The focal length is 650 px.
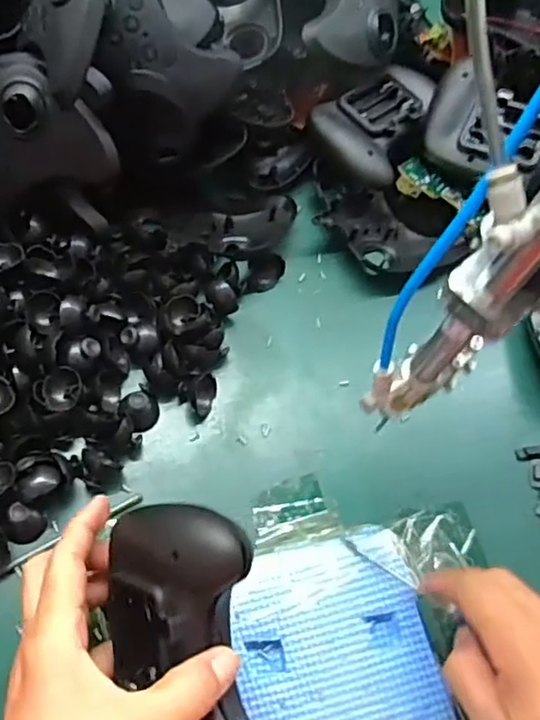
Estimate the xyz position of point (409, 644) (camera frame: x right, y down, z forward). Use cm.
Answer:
(7.5, 15.6, 35.9)

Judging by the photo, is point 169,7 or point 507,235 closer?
point 507,235

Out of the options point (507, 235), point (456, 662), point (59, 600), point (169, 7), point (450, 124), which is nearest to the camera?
point (507, 235)

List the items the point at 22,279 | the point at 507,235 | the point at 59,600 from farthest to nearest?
the point at 22,279 → the point at 59,600 → the point at 507,235

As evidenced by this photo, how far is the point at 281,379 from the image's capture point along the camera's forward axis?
0.445m

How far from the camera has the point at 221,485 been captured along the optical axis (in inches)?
15.59

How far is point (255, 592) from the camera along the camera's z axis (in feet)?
1.169

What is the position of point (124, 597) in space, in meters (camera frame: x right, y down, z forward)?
(-0.068, 0.111, 0.293)

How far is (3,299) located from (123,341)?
0.078 m

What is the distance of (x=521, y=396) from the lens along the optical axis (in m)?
0.469

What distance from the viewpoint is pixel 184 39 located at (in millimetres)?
451

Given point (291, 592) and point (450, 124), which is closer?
point (291, 592)

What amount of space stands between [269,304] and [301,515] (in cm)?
15.3

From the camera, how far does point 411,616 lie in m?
0.366

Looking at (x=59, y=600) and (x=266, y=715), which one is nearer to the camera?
(x=59, y=600)

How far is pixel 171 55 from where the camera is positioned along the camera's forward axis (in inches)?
16.97

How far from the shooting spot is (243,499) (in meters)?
0.395

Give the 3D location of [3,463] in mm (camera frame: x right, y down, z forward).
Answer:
(-159, 62, 368)

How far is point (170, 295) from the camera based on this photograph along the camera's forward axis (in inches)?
17.26

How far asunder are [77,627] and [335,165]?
1.269ft

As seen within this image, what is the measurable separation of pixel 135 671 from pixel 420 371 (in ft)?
0.620

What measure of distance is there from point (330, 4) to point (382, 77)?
0.228 ft

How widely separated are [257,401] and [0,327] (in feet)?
0.558
